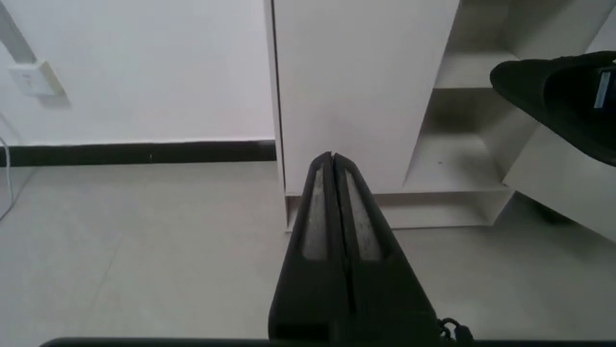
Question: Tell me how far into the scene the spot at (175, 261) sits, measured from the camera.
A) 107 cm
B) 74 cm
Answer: B) 74 cm

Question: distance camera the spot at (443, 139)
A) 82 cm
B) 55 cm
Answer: A) 82 cm

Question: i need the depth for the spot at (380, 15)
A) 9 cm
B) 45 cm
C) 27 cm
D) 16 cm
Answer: B) 45 cm

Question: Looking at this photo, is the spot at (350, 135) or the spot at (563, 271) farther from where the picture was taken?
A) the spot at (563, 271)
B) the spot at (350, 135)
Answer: A) the spot at (563, 271)

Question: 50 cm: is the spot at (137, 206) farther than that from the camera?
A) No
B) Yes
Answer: B) Yes

